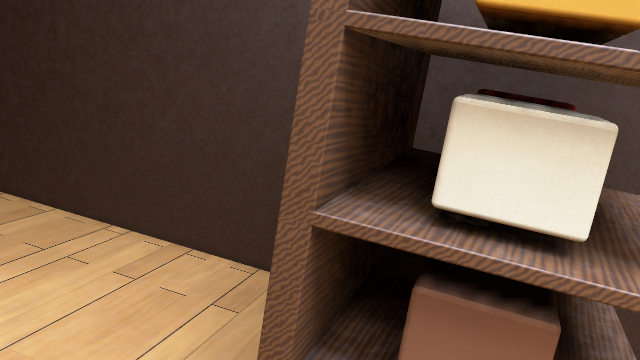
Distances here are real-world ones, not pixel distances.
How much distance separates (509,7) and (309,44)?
34.0 centimetres

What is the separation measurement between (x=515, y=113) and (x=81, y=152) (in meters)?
2.442

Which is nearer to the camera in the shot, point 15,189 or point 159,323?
point 159,323

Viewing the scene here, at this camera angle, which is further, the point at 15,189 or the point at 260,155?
the point at 15,189

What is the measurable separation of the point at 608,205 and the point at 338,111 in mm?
935

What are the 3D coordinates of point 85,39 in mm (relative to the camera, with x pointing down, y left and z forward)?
(-687, 1146, 2700)

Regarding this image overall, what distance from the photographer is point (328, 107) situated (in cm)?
97.2

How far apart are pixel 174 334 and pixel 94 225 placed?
1.115 metres

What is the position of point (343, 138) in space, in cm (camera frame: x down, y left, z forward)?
(-8.2, -4.6, 108.9)

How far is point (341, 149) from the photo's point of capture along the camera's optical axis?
3.586 ft

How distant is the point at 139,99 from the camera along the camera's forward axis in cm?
265.5

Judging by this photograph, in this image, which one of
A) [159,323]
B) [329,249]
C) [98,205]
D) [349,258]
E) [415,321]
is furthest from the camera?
[98,205]

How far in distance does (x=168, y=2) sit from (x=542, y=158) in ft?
6.754

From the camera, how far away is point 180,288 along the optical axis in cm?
227.4

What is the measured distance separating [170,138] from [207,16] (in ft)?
1.958

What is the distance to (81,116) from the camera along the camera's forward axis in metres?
2.785

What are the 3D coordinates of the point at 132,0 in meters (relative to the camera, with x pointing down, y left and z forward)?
(-0.838, 0.875, 2.577)

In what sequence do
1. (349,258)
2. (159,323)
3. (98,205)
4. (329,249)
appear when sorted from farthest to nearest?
(98,205) → (159,323) → (349,258) → (329,249)

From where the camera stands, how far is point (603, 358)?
1.419 m

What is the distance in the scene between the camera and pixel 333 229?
1007mm

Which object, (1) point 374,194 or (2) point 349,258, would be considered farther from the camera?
(2) point 349,258

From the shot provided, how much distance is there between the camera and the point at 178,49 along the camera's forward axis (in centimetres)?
254.1

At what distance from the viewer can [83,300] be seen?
2055 millimetres
